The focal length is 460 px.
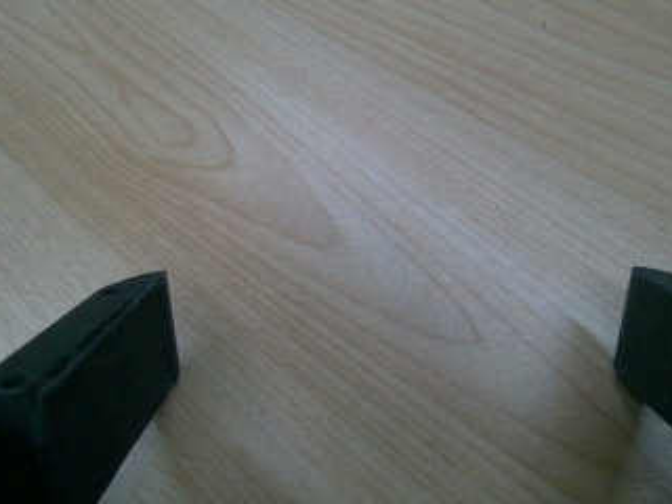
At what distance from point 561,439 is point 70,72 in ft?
0.541

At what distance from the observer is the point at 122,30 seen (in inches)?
5.89

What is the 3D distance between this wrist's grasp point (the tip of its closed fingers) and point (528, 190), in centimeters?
4.4

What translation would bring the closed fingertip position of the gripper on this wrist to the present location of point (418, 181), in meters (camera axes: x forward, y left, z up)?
(0.007, -0.009, 0.025)

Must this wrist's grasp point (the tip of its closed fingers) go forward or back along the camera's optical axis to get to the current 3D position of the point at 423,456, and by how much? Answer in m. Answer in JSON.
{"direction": "back", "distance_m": 0.023}

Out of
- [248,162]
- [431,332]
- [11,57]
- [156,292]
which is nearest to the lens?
[156,292]

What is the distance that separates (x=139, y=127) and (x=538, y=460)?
129mm

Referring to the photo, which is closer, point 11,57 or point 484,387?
point 484,387

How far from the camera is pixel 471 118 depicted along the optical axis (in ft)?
0.422

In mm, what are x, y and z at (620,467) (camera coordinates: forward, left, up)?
(87, -56, -42)

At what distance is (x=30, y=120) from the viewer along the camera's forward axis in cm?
13.3

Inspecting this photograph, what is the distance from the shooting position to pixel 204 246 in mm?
112

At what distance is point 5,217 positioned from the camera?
0.387 feet

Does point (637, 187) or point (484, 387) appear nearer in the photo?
point (484, 387)

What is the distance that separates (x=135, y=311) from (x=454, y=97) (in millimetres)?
105

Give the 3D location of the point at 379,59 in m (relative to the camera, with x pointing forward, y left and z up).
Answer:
(0.140, -0.013, 0.059)

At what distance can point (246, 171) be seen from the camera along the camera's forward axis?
122 mm

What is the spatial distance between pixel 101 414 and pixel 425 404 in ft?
0.196

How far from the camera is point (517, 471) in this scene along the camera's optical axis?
87 millimetres

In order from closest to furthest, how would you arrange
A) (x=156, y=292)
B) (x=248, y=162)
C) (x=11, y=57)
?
(x=156, y=292)
(x=248, y=162)
(x=11, y=57)

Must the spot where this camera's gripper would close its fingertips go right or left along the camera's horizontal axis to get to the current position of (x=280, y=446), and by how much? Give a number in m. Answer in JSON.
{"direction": "left", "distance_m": 0.024}

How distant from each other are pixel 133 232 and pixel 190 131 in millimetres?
34

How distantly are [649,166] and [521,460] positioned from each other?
86 mm

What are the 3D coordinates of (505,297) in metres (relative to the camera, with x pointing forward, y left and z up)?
(0.104, -0.039, -0.010)

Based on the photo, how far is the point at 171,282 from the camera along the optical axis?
10.8 centimetres

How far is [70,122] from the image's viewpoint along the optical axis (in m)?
0.132
